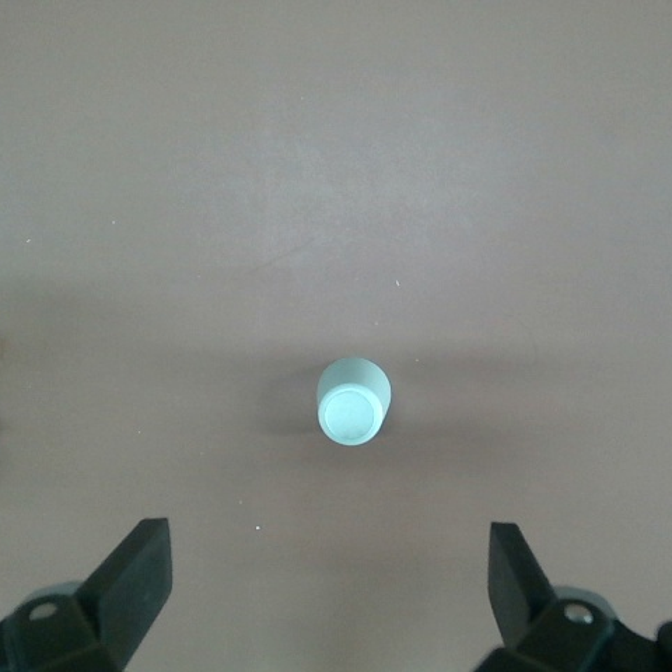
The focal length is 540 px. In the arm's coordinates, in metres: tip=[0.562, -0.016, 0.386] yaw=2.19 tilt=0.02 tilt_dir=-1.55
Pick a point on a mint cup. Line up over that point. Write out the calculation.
Mint cup: pixel (353, 401)
Where the gripper would land: (362, 356)
Gap right in the image ≈ -0.007 m
Gap up in the image ≈ -0.027 m
Image right, in the arm's axes = (cos(yaw), sin(yaw)) = (cos(2.19), sin(2.19)) = (-0.580, 0.814)
Image up, in the arm's axes = (-sin(yaw), cos(yaw)) = (-0.814, -0.580)
Move = gap right × image right + gap up × image up = -0.007 × (-0.580, 0.814) + (-0.027) × (-0.814, -0.580) = (0.026, 0.010) m
Target = tip + move = (0.562, -0.016) + (0.026, 0.010) = (0.588, -0.006) m
Distance to move = √(0.026² + 0.010²) = 0.028 m
Lined up before moving (within 0.02 m)? 0.028 ≥ 0.02, so no
